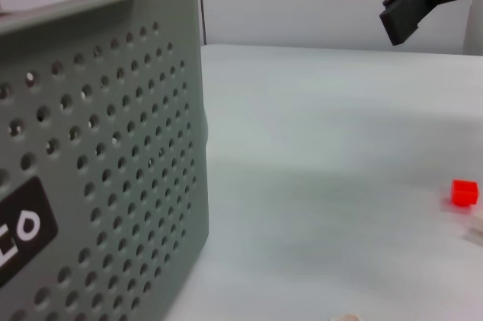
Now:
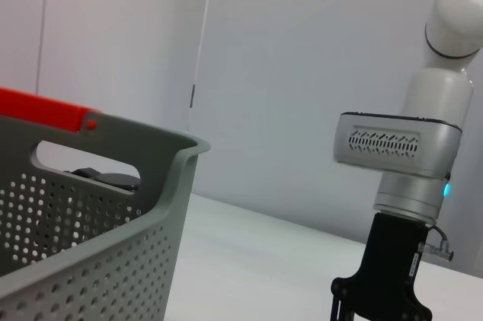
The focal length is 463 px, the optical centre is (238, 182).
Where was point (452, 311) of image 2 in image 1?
out of view
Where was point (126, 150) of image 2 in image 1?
out of view
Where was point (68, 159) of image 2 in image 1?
hidden
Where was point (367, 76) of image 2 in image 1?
out of view
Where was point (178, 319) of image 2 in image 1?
[231, 178]
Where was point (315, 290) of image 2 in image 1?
[398, 114]
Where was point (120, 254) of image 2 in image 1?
[81, 62]
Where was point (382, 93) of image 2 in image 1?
out of view
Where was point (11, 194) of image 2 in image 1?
out of view
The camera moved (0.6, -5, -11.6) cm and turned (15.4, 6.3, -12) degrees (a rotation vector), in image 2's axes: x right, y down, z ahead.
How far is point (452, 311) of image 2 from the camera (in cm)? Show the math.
Match in image 1: out of view, so can't triangulate
Estimated depth ≈ 60.7 cm
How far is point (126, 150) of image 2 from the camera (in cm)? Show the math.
Match in image 1: out of view, so can't triangulate
Estimated depth ≈ 39.3 cm
